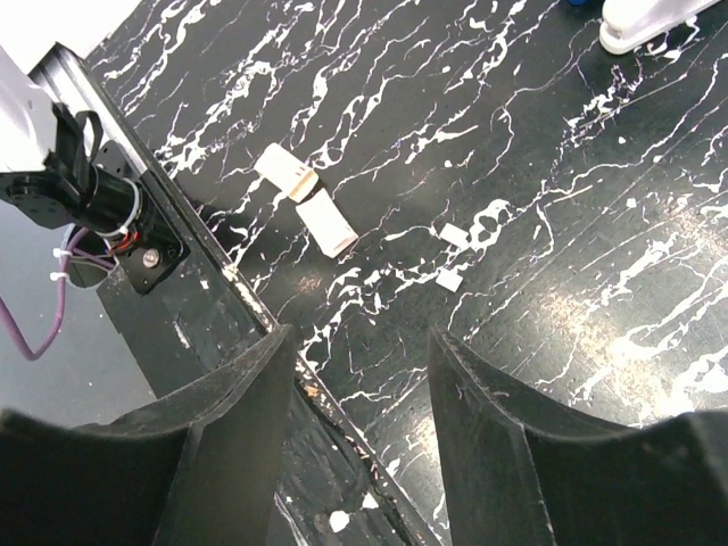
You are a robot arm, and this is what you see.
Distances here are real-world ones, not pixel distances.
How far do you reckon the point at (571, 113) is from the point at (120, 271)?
Around 45.1 cm.
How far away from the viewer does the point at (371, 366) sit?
Around 34.7 cm.
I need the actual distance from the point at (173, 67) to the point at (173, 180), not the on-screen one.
Around 14.8 cm.
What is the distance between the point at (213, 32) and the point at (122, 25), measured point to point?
Around 16.0 cm.
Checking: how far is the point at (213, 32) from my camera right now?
Around 50.3 cm.
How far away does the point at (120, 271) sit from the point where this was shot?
Around 46.7 cm.
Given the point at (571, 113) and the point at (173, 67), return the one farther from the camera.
The point at (173, 67).
